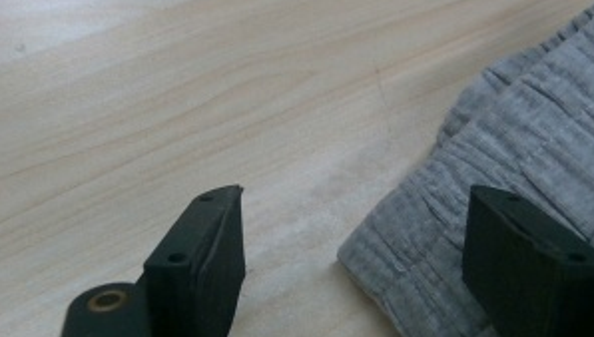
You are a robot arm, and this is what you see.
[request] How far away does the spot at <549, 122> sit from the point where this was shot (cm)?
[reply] 12.7 centimetres
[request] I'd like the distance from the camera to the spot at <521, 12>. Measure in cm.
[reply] 19.5 centimetres
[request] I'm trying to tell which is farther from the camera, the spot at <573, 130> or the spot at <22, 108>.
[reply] the spot at <22, 108>
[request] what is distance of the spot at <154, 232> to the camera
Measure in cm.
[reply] 14.2 centimetres
